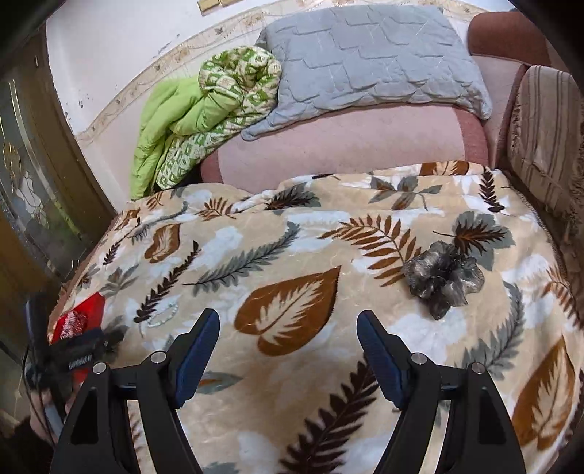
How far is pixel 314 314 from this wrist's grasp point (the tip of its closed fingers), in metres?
0.165

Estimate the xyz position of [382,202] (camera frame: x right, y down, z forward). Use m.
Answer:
(0.179, -0.095, 0.390)

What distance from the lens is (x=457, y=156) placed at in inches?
14.85

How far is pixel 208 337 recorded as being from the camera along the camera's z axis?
0.097 meters

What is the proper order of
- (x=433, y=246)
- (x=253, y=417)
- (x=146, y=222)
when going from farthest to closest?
(x=146, y=222) → (x=433, y=246) → (x=253, y=417)

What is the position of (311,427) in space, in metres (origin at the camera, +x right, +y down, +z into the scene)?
(0.024, 0.178, 0.176)

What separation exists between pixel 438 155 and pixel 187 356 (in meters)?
0.566

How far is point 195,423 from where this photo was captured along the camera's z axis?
0.613 ft

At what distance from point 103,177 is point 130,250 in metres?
0.830

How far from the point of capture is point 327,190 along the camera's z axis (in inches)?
17.54

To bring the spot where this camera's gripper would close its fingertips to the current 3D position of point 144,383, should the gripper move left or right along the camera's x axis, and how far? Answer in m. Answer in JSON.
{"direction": "left", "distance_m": 0.052}

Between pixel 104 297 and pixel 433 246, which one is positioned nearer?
pixel 433 246

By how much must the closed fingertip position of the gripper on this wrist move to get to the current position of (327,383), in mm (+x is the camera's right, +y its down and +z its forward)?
(43, 107, 83)

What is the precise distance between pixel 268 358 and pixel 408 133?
1.700ft

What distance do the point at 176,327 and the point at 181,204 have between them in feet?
1.298

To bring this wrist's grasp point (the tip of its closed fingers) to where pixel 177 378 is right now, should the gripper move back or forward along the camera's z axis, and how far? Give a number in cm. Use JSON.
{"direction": "back", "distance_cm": 6.4}

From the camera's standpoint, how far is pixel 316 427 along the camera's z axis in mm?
174

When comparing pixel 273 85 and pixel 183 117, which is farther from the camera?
pixel 183 117

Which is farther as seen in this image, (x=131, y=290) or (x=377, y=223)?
(x=131, y=290)

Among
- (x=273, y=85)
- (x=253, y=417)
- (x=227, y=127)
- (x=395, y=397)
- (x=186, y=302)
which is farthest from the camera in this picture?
(x=227, y=127)

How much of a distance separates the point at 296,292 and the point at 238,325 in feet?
0.310

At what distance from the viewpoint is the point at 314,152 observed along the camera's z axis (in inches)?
18.72

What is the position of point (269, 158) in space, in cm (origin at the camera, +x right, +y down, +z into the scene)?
(-4.3, -22.7, 50.7)

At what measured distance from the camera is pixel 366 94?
38.4 centimetres

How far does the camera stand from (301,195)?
0.478 meters

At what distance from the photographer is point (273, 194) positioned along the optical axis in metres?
0.519

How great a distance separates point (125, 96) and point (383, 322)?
4.046 feet
